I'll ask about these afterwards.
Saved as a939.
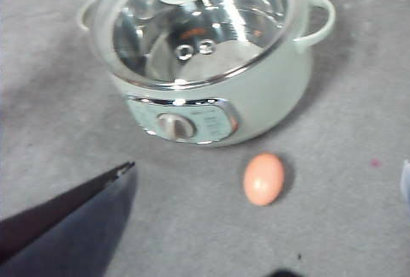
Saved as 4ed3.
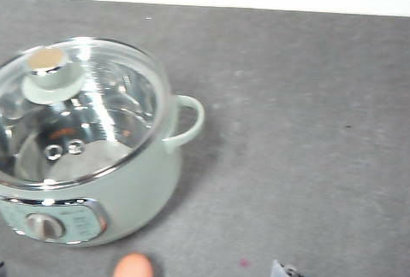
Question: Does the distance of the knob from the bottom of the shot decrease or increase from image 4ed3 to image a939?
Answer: increase

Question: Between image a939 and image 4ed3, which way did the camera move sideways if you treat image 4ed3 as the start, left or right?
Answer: left

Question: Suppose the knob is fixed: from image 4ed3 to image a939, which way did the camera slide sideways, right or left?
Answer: left

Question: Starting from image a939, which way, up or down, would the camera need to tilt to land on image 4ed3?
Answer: up

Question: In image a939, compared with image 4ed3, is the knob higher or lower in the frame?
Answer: higher

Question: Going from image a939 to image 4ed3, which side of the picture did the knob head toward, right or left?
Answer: left

